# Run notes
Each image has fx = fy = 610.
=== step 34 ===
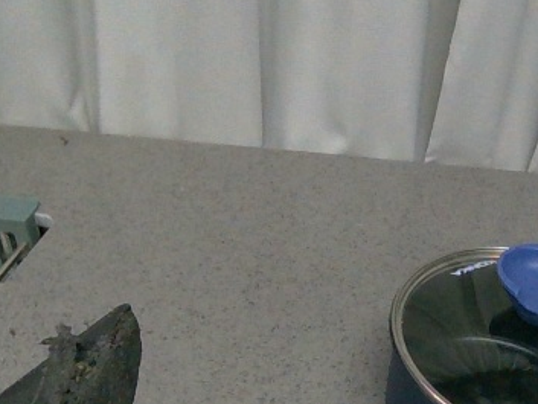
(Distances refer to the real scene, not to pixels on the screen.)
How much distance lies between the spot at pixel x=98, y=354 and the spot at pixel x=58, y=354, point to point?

around 5 millimetres

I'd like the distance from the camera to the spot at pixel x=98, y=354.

around 85 millimetres

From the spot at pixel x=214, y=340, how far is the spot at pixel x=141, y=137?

around 364 millimetres

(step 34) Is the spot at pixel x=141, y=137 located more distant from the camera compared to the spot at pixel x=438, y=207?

yes

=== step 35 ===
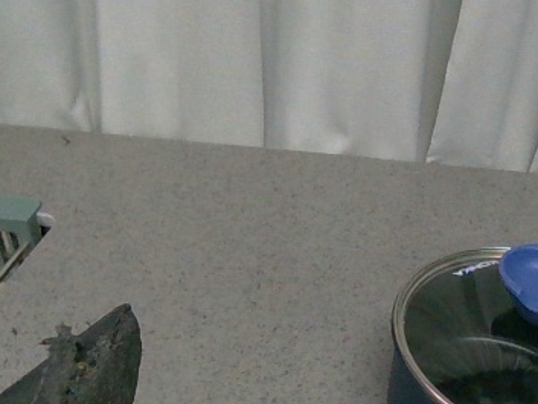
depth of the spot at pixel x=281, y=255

around 570 millimetres

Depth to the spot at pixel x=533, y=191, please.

around 670 millimetres

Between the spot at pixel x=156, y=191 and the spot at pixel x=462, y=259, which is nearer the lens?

the spot at pixel x=462, y=259

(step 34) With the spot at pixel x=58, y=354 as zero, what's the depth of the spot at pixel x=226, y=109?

around 642 millimetres

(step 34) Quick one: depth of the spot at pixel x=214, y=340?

around 474 millimetres

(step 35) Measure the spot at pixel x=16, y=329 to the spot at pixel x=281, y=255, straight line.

around 228 millimetres

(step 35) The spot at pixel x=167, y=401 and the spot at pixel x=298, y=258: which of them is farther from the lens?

the spot at pixel x=298, y=258

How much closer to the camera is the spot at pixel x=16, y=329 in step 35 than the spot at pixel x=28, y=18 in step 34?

215 millimetres

